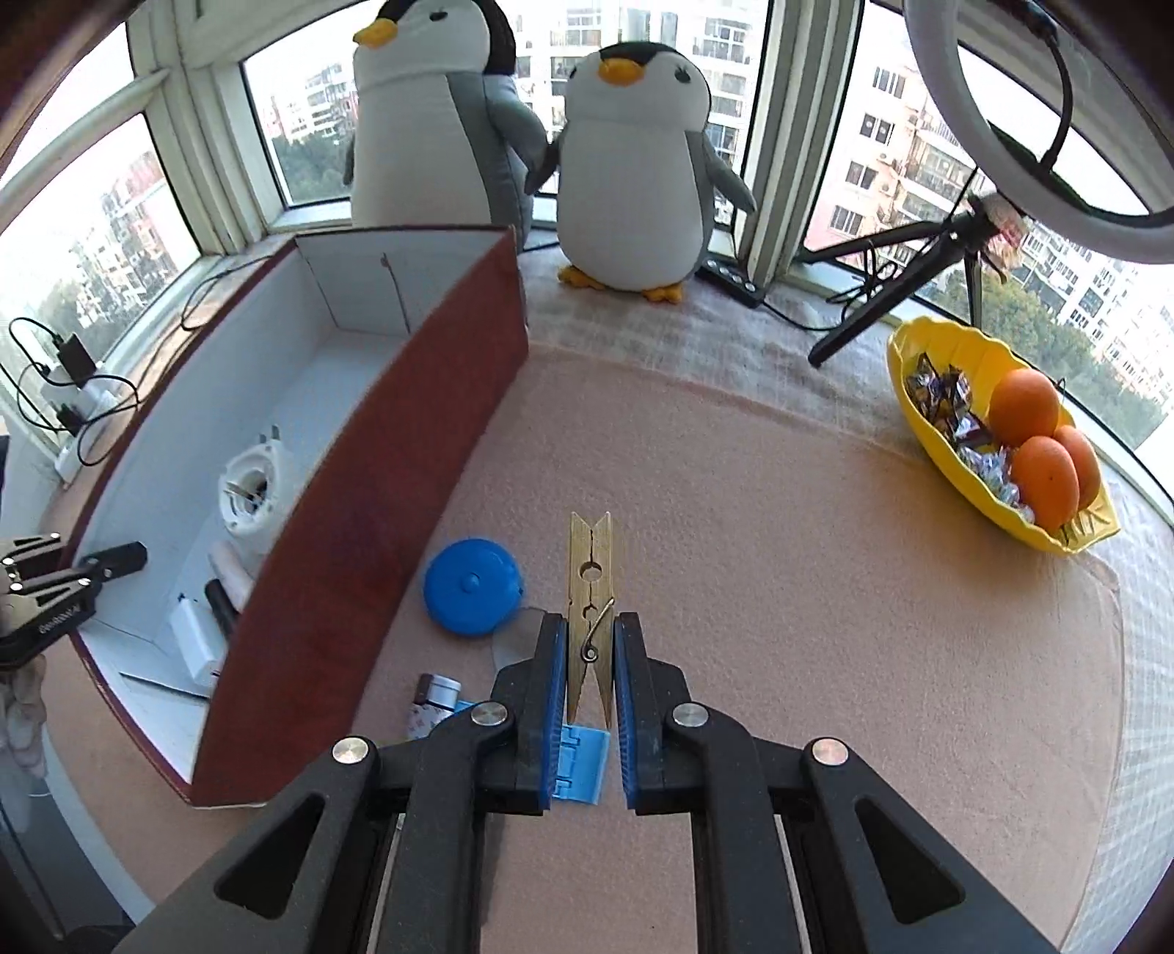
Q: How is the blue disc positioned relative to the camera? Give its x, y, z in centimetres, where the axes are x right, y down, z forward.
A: [-5.9, 3.6, 21.7]
